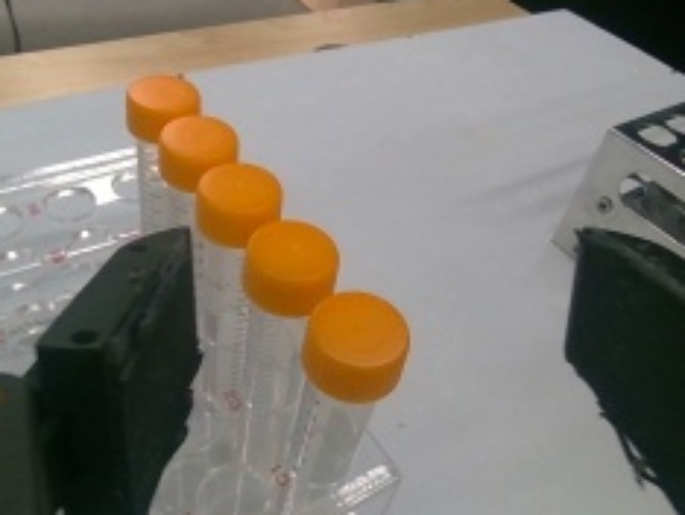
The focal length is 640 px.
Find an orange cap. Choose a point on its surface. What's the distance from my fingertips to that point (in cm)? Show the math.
Where the fingertips would meet: pixel (375, 274), depth ~ 11.2 cm
Orange cap: pixel (291, 250), depth ~ 13.9 cm
Forward = object depth - fingertip depth = 13.9 - 11.2 = 2.7 cm
Right of the fingertips ~ -1.6 cm
Down from the fingertips ~ -0.5 cm
Distance = sqrt(forward**2 + right**2 + down**2) = sqrt(2.7**2 + (-1.6)**2 + (-0.5)**2) = 3.2 cm
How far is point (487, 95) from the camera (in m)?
0.462
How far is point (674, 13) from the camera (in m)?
1.107
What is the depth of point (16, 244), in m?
0.199
